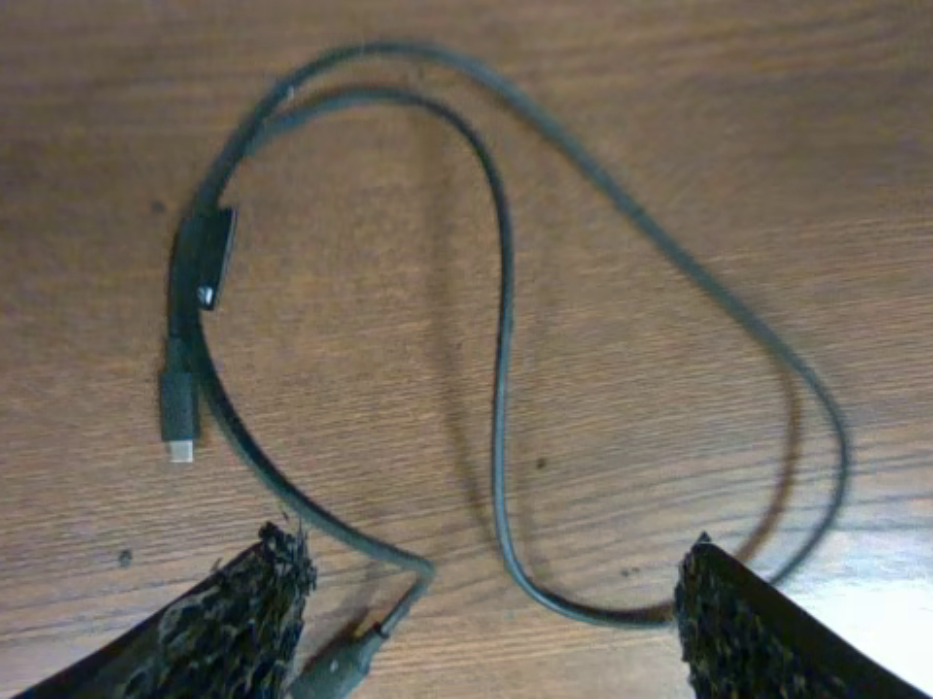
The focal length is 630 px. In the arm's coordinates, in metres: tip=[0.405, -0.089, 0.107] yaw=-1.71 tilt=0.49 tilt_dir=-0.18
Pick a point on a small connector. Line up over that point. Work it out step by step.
Small connector: at (337, 670)
Where the gripper would land: (495, 465)
Gap right in the picture: about -0.051 m
Gap up in the picture: about -0.068 m
Picture right, in the arm's axes = (cos(yaw), sin(yaw)) = (cos(-1.71), sin(-1.71)) = (-0.139, -0.990)
Picture up, in the arm's axes = (-sin(yaw), cos(yaw)) = (0.990, -0.139)
Move = gap right * picture right + gap up * picture up = -0.051 * (-0.139, -0.990) + (-0.068) * (0.990, -0.139) = (-0.060, 0.060) m
Target = tip + move = (0.405, -0.089) + (-0.060, 0.060) = (0.345, -0.029) m
Distance to move = sqrt((-0.060)^2 + 0.060^2) = 0.085 m
Lined up before the move (within 0.02 m)? 0.085 >= 0.02, so no
